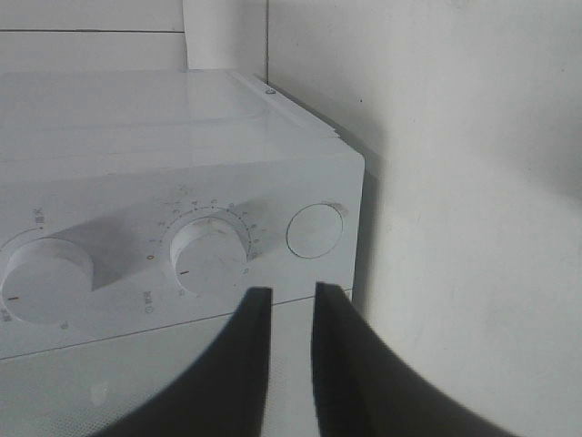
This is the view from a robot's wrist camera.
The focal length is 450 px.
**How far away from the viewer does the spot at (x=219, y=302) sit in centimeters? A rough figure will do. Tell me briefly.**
The spot at (x=219, y=302) has a depth from the camera of 26 centimetres.

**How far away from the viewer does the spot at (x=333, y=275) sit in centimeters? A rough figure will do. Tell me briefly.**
The spot at (x=333, y=275) has a depth from the camera of 28 centimetres.

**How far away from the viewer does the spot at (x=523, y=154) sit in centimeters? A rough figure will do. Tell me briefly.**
The spot at (x=523, y=154) has a depth from the camera of 17 centimetres.

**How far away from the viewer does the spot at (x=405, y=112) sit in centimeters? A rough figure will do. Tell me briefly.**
The spot at (x=405, y=112) has a depth from the camera of 25 centimetres.

